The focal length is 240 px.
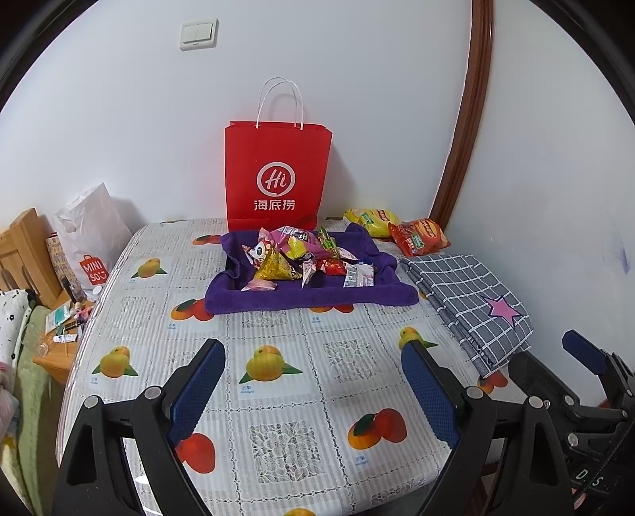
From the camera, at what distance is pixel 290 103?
492mm

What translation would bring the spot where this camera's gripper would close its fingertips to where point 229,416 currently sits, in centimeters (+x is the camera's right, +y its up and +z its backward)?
(-10.5, -14.2, -12.5)

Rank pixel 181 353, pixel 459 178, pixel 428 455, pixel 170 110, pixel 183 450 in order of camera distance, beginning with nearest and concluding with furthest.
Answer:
pixel 183 450
pixel 428 455
pixel 181 353
pixel 170 110
pixel 459 178

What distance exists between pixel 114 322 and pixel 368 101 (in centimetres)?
77.3

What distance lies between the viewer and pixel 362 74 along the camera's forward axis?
1.514ft

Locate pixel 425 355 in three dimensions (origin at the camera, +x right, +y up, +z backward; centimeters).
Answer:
(4.9, -3.5, -9.5)

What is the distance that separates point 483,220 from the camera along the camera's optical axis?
627 mm

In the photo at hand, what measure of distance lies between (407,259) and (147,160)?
71.9cm

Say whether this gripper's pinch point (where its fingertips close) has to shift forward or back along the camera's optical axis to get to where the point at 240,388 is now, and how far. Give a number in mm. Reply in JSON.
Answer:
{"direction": "forward", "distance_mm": 159}

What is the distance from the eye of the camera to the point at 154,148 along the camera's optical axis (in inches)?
18.51

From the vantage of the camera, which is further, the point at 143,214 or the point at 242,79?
the point at 143,214

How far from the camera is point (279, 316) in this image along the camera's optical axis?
0.404m

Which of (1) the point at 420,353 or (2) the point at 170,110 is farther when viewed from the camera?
(2) the point at 170,110

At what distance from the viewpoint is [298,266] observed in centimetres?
48.5

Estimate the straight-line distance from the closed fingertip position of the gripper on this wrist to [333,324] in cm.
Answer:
28.2

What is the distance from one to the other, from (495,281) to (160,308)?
78.5 cm

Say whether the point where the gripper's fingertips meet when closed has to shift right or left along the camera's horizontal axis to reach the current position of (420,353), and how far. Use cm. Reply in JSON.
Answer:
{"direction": "right", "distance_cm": 4.8}

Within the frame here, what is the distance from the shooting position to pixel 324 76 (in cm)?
45.6

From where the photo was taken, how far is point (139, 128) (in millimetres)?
416

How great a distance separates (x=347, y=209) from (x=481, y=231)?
0.451m

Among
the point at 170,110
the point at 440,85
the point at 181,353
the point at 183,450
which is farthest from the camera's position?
the point at 440,85

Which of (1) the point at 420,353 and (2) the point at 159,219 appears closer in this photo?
(1) the point at 420,353

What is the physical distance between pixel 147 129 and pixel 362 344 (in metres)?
0.698

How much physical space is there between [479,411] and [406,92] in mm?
755

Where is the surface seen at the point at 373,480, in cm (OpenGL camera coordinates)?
(7.1, -24.2, -20.6)

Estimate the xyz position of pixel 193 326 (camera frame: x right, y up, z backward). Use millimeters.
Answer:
(-196, -82, -359)

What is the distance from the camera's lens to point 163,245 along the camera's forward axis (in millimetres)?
523
